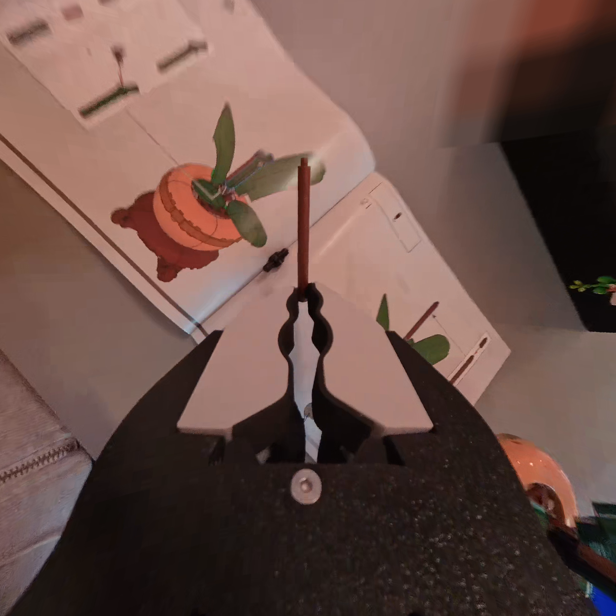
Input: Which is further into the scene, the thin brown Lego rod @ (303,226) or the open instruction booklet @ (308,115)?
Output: open instruction booklet
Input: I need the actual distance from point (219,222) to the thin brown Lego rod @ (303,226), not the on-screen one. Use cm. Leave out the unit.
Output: 6.6
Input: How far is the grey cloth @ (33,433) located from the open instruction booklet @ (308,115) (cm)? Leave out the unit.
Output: 27.1
